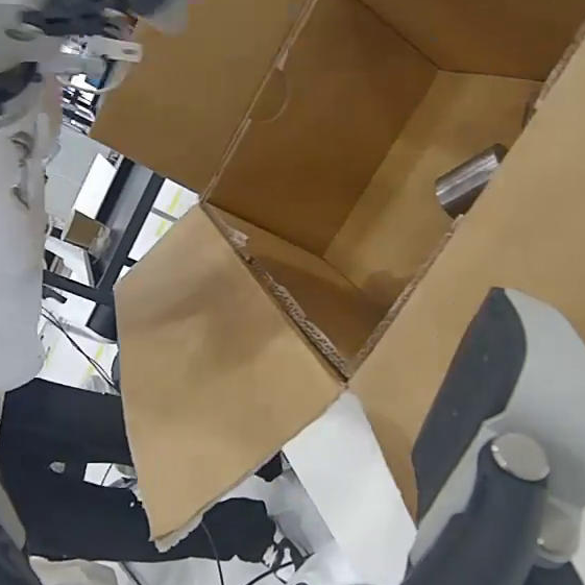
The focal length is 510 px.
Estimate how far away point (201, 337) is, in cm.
32.2
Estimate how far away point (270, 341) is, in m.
0.27
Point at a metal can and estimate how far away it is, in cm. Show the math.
Pixel: (467, 179)
Opposite edges: (441, 207), (502, 145)
Span in the image = sqrt((502 - 441)**2 + (207 - 145)**2) = 87 px
Physical span ~ 6.2 cm
Depth = focal length * physical span / span in the image = 510 * 6.2 / 87 = 36.3 cm
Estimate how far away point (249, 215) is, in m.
0.51
